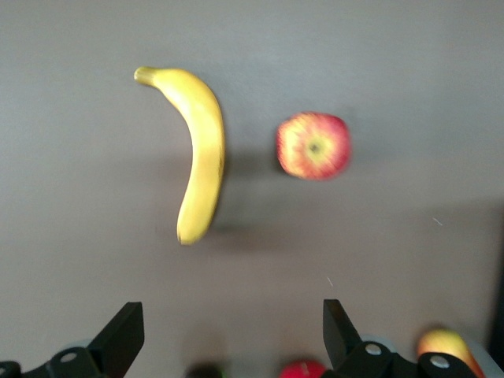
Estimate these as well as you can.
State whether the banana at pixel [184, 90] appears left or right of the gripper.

The answer is left.

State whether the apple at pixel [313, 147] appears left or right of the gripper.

The answer is right.

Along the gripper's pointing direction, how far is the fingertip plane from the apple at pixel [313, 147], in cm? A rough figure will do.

I'd say 12 centimeters.

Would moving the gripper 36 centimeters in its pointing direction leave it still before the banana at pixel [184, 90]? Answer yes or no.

no

